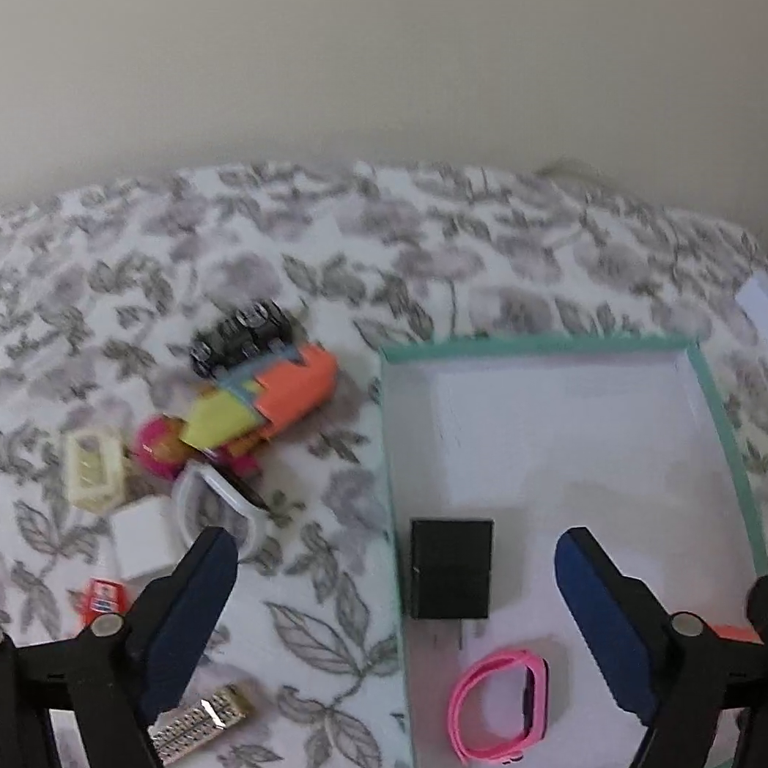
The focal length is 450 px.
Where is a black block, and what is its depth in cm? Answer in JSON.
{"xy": [452, 569], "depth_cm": 20.6}
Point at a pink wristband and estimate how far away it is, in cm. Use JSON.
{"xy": [502, 703], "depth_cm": 19.5}
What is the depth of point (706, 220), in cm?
39.9
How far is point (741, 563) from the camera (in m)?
0.219
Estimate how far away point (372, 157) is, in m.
0.434
